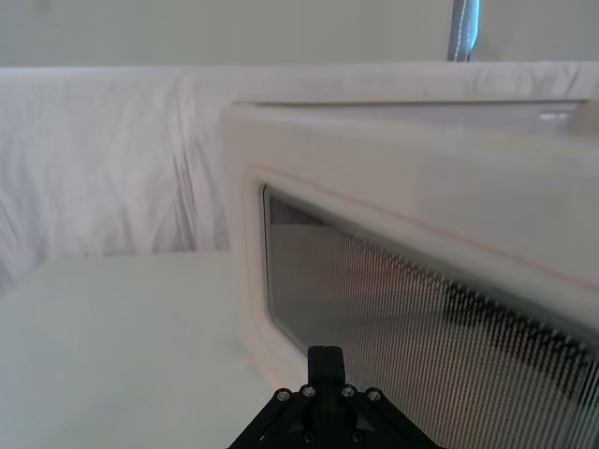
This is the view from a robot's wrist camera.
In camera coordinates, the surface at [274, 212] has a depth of twenty-eight centimetres.
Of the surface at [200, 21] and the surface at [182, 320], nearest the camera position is the surface at [182, 320].
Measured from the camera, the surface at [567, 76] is seventy centimetres away.
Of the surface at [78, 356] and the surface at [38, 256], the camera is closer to the surface at [78, 356].
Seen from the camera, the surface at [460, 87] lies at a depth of sixty-seven centimetres.
